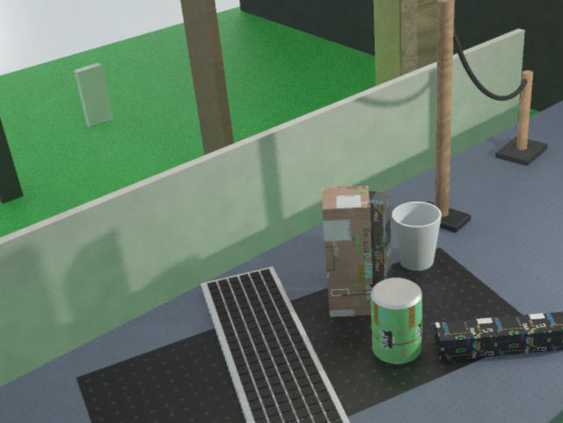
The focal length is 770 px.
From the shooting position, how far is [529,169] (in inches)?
63.38

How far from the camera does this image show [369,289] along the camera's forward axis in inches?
47.83

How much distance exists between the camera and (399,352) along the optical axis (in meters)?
1.120

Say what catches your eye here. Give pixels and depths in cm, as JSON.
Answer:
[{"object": "cup", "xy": [416, 238], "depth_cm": 129.0}, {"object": "box", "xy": [502, 336], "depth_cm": 111.2}, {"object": "can", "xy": [396, 320], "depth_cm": 109.0}, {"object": "keyboard", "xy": [269, 352], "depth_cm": 116.8}]

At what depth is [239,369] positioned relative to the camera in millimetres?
1136

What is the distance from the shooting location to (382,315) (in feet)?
3.597

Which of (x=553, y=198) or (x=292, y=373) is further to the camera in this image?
(x=553, y=198)

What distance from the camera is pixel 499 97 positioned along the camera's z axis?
1499 mm

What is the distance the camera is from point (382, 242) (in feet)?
4.110

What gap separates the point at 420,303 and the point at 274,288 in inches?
11.55

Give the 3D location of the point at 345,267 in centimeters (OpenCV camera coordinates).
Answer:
(9.9, 8.7, 119.5)

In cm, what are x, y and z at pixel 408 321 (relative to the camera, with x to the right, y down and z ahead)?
(18.2, 15.7, 109.3)

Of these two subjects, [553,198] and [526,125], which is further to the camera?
[526,125]

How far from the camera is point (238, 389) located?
3.628 ft

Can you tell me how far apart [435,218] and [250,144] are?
434mm

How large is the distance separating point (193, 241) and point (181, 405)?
50.9cm

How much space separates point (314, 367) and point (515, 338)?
0.979ft

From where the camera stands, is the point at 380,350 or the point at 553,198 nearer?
the point at 380,350
